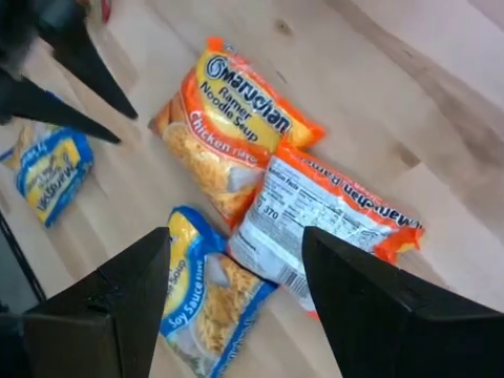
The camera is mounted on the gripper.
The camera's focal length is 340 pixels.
Q: If the orange Maruchan packet at (222, 124) were pushed toward the right edge of the photo, would it get horizontally farther from the blue-and-yellow packet at (49, 158)?
A: yes
Q: Would it be wrong to say the blue-and-yellow packet at (49, 158) is in the right half of the picture?
A: yes
